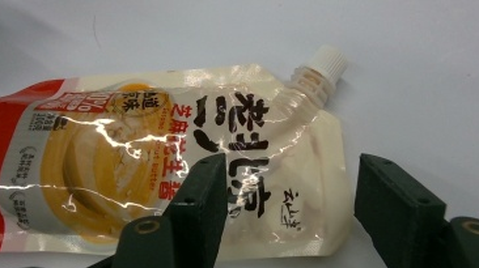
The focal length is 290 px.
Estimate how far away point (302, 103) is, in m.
0.129
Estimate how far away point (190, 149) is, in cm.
11.8
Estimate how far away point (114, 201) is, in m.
0.110
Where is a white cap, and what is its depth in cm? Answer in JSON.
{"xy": [326, 62], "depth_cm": 13.6}
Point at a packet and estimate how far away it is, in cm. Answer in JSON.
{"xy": [104, 137], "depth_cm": 11.8}
